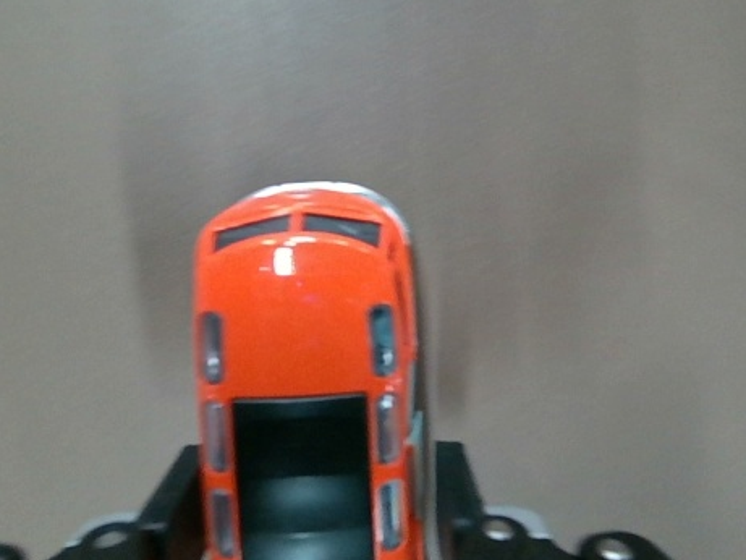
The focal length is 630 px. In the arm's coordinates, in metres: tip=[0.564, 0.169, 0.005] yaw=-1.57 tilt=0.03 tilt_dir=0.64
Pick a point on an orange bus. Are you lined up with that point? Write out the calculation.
Orange bus: at (305, 279)
Where the gripper would land: (326, 474)
Gap right in the picture: about 0.000 m
Gap up in the picture: about 0.056 m
Picture right, in the arm's axes = (cos(yaw), sin(yaw)) = (cos(-1.57), sin(-1.57)) = (0.001, -1.000)
Picture up, in the arm's axes = (-sin(yaw), cos(yaw)) = (1.000, 0.001)
Move = gap right * picture right + gap up * picture up = 0.000 * (0.001, -1.000) + 0.056 * (1.000, 0.001) = (0.056, 0.000) m
Goal = tip + move = (0.564, 0.169) + (0.056, 0.000) = (0.620, 0.169) m
Length of the move = sqrt(0.056^2 + 0.000^2) = 0.056 m
Lined up (within 0.02 m)? 0.056 >= 0.02, so no
